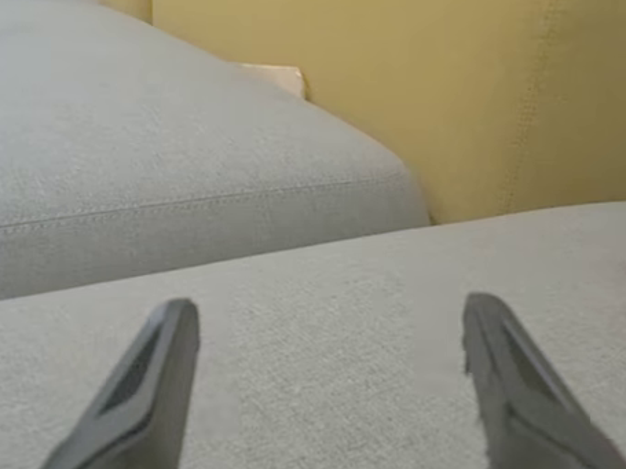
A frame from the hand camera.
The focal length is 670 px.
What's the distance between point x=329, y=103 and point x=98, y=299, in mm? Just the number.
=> 638
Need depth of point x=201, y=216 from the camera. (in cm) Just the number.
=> 56.0
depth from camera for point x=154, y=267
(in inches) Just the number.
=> 21.1
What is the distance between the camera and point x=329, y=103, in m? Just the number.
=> 0.918
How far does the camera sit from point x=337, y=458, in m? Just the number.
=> 0.222
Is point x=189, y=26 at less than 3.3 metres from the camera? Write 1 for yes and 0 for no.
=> 1
